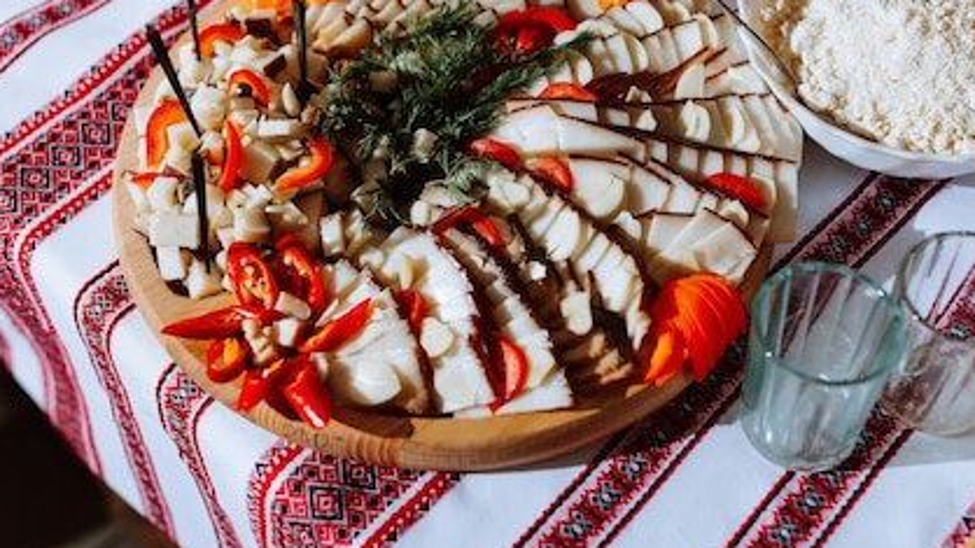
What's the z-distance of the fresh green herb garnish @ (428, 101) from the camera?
99.9 cm, roughly.
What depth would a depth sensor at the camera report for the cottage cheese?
I'd estimate 98.0 cm.
